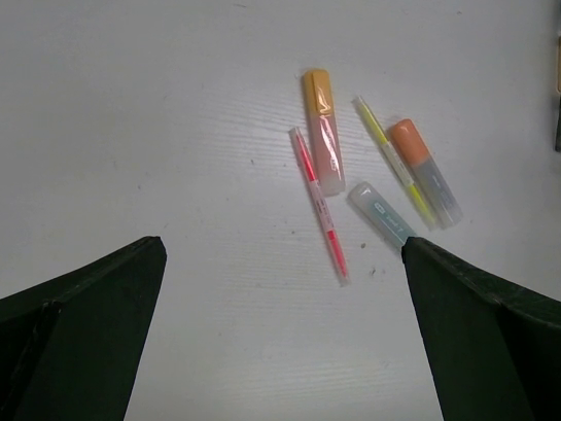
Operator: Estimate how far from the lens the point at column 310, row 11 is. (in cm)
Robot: 38.6
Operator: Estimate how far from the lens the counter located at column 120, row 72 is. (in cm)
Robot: 34.0
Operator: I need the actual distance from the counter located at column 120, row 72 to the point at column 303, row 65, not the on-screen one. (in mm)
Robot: 162
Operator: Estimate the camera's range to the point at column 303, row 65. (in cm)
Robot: 38.0
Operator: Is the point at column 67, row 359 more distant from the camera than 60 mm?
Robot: yes
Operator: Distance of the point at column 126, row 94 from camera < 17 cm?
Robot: no
